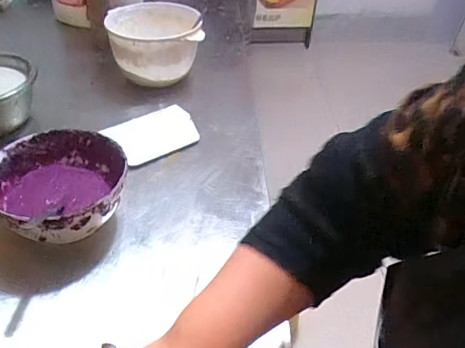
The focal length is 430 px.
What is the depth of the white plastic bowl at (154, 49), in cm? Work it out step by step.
Endpoints: (107, 36), (205, 36)
Real size ≈ 20.1 cm
Size in the image = 205 - 107 = 98 px
Distance = focal length × real size / size in the image = 430 × 20.1 / 98 = 88.2 cm
